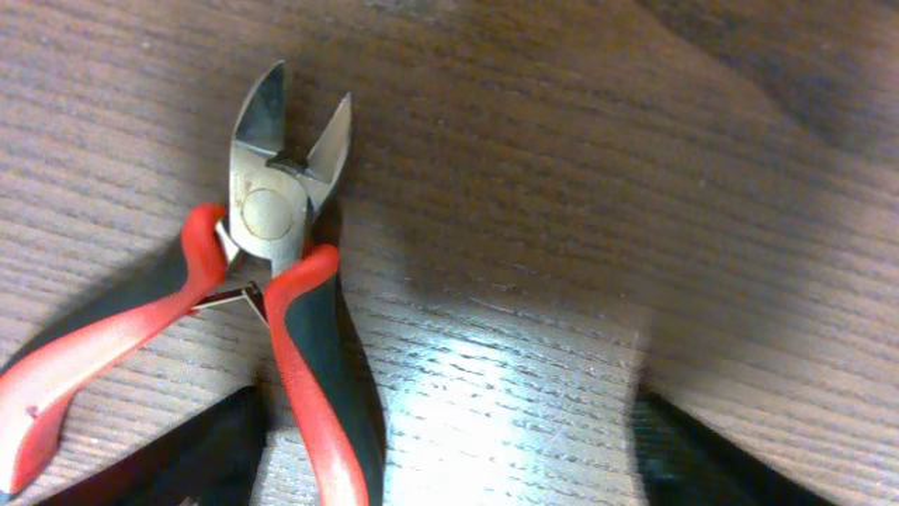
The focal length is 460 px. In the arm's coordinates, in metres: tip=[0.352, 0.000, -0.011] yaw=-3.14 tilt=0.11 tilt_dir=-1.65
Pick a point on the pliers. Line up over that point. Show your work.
Pliers: at (283, 189)
Going straight down, the gripper lands at: (448, 412)
Gap right in the picture ≈ -0.025 m
Gap up in the picture ≈ 0.049 m
Picture right, in the arm's axes = (cos(yaw), sin(yaw)) = (cos(-3.14), sin(-3.14)) = (-1.000, -0.002)
Picture up, in the arm's axes = (-sin(yaw), cos(yaw)) = (0.002, -1.000)
Move = gap right · picture right + gap up · picture up = -0.025 · (-1.000, -0.002) + 0.049 · (0.002, -1.000) = (0.025, -0.049) m
New position = tip + move = (0.352, 0.000) + (0.025, -0.049) = (0.377, -0.049) m
Distance to move = √(0.025² + (-0.049)²) = 0.055 m
Lined up before the move (within 0.02 m)? 0.055 ≥ 0.02, so no
